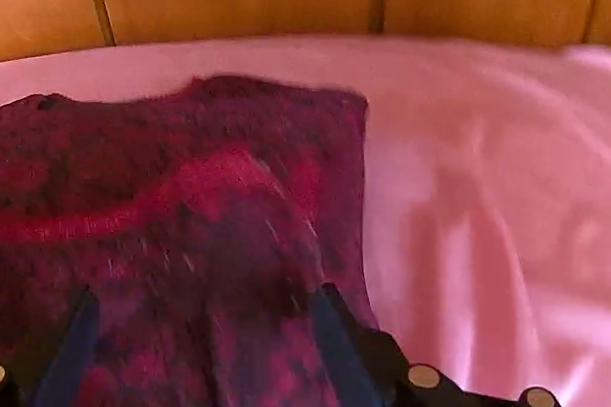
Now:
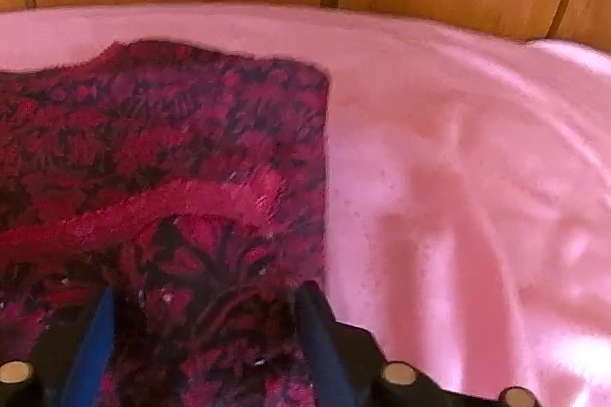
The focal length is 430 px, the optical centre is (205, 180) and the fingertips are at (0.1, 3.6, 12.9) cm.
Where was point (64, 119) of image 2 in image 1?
[161, 138]
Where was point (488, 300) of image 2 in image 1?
[501, 281]
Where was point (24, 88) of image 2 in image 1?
[123, 115]
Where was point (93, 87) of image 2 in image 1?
[181, 115]
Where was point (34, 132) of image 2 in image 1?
[138, 148]
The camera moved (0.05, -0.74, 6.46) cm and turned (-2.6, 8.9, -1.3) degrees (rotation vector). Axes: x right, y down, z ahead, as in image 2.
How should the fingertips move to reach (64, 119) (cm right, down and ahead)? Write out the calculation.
Match in image 1: (161, 138)
Lens distortion: too large to triangulate
Depth ≈ 23.9 cm
Right of the camera ≈ -8.2 cm
Down from the camera ≈ -3.6 cm
Offset = (right, down, depth) - fingertips = (-8.2, -3.6, 23.9) - (0.1, 3.6, 12.9) = (-8.3, -7.2, 11.0) cm
Between the fingers? no
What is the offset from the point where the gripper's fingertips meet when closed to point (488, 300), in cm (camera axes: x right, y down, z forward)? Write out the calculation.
Match in image 1: (501, 281)
Lens distortion: too large to triangulate
Depth ≈ 17.5 cm
Right of the camera ≈ 14.2 cm
Down from the camera ≈ 6.0 cm
Offset = (right, down, depth) - fingertips = (14.2, 6.0, 17.5) - (0.1, 3.6, 12.9) = (14.1, 2.4, 4.6) cm
Between the fingers? no
